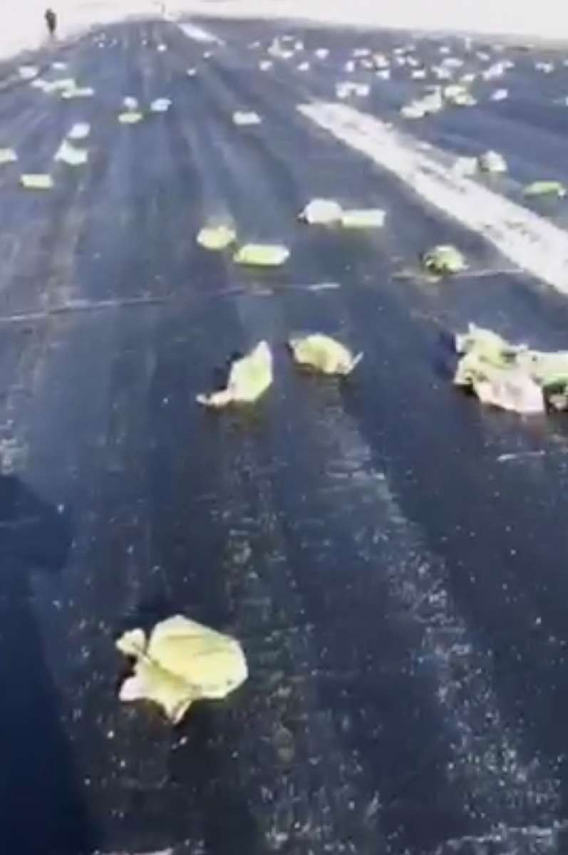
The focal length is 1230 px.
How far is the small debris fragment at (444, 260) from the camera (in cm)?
700.4
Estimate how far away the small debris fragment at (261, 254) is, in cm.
734.0
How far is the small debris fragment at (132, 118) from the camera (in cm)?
1370.3
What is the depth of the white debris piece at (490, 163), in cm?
987.5
